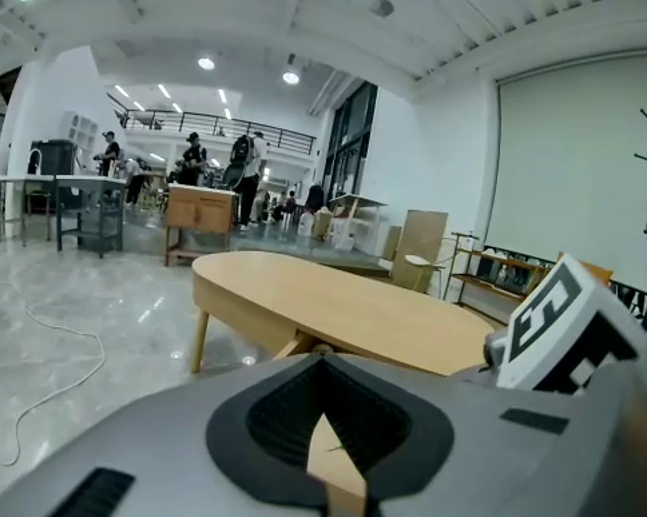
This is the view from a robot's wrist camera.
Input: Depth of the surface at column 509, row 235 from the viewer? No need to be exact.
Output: Around 146 centimetres.
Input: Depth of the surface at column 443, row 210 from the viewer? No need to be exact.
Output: Around 200 centimetres.
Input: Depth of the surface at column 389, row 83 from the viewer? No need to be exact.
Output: Around 217 centimetres.
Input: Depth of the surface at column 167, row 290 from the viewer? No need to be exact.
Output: Around 124 centimetres.
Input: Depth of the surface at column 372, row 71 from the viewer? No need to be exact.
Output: Around 206 centimetres.
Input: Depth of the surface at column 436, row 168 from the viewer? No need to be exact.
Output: Around 209 centimetres.
